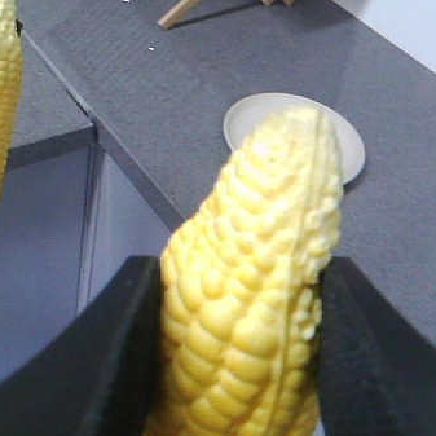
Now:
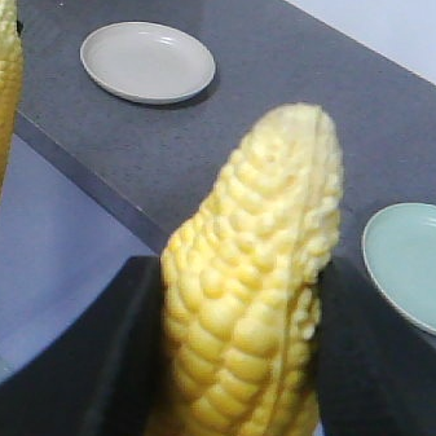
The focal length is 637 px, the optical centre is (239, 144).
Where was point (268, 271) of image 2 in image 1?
moved
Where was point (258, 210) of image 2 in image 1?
moved
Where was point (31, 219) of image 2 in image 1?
hidden
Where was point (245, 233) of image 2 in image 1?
moved
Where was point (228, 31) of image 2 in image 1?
[378, 110]
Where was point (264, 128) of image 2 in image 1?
moved
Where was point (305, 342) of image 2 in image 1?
on the gripper
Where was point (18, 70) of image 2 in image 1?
moved
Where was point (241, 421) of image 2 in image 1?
moved
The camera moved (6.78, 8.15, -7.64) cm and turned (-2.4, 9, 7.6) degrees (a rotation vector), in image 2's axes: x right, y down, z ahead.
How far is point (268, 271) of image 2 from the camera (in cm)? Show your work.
In image 1: it moved, so can't triangulate
Estimated depth: about 10.5 cm
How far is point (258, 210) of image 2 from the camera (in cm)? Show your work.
In image 1: it moved, so can't triangulate
Estimated depth: about 10.8 cm
